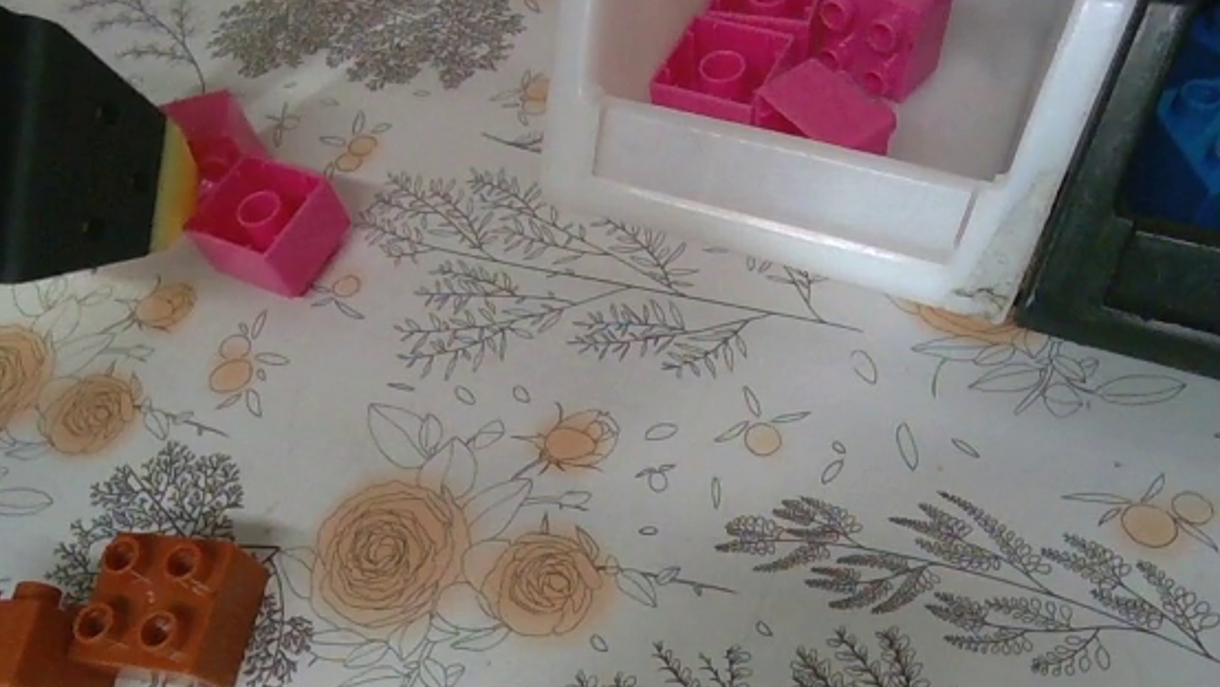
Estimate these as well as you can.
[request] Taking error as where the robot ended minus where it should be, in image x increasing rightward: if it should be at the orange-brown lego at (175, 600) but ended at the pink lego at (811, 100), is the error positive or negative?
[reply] positive
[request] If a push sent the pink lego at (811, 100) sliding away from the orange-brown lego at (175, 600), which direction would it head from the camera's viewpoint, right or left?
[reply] right
